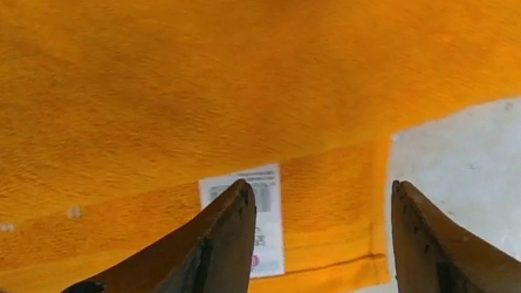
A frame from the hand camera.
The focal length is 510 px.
**Question:** Distance of the half-rolled orange terry towel at (125, 22) from the gripper fingertips, in cm?
**Answer:** Approximately 8 cm.

**Question:** Would lining up on the white label at (264, 182) mean heading right? Yes or no?
**Answer:** No.

